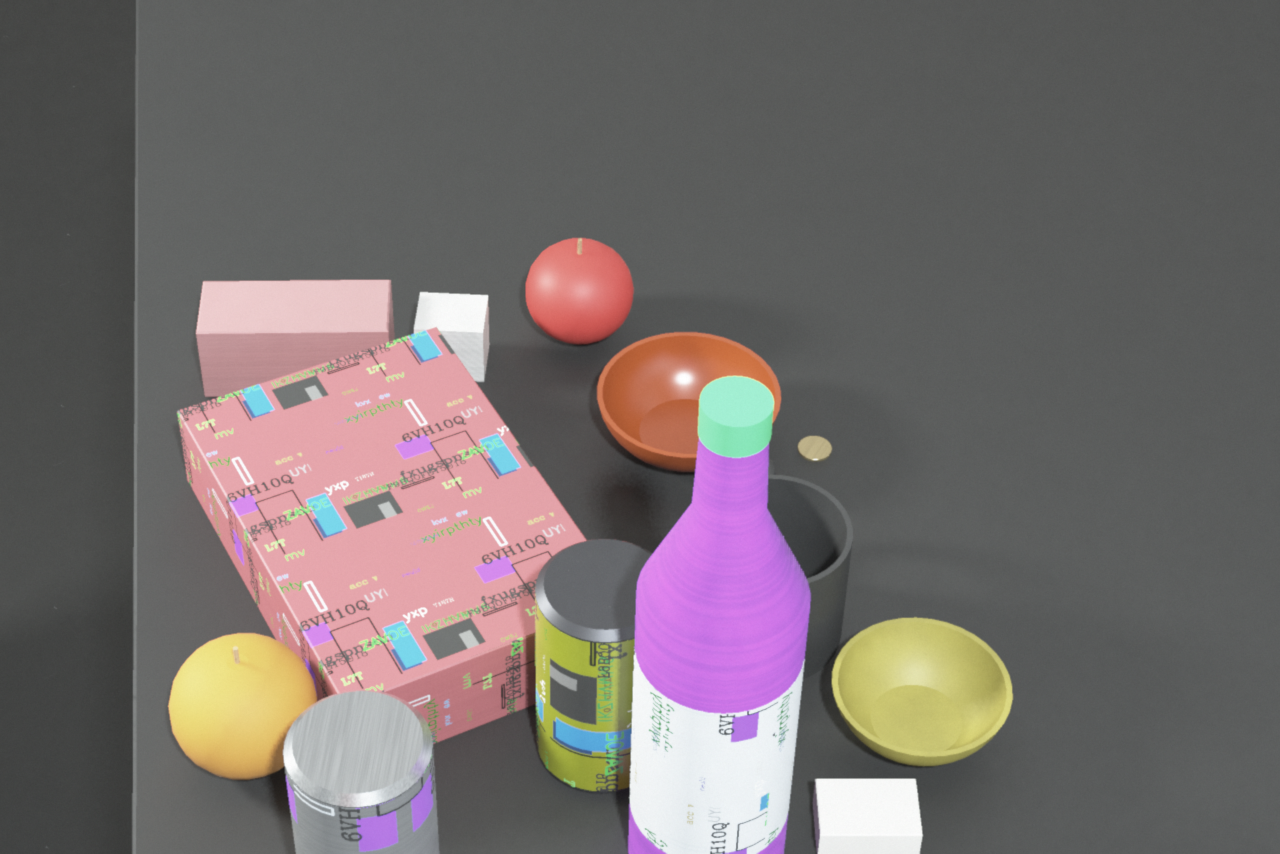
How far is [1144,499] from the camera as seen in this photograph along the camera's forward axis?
1.36 metres

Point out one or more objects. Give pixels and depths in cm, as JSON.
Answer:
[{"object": "bowl", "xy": [669, 392], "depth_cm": 140.8}]

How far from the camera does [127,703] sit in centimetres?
224.4

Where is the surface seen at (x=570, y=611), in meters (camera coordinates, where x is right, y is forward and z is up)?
(-0.032, 1.129, -0.086)

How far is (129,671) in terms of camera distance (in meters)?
2.27

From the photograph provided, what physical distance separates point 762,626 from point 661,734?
8.5 centimetres

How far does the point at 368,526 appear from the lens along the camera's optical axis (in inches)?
49.53

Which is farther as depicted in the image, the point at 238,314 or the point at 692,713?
the point at 238,314

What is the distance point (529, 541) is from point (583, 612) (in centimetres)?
13.0

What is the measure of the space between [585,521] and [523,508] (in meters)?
0.08

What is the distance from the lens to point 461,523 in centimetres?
126.1

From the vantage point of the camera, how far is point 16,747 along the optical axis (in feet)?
7.23

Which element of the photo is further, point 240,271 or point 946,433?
point 240,271

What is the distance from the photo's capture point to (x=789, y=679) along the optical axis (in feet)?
3.47

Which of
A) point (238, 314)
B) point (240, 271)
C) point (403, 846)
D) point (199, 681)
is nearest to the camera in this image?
point (403, 846)

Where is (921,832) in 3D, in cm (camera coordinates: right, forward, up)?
(13.6, 116.8, -19.6)

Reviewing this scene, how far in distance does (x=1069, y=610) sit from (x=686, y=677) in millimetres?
336

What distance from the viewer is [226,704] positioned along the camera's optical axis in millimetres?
1163
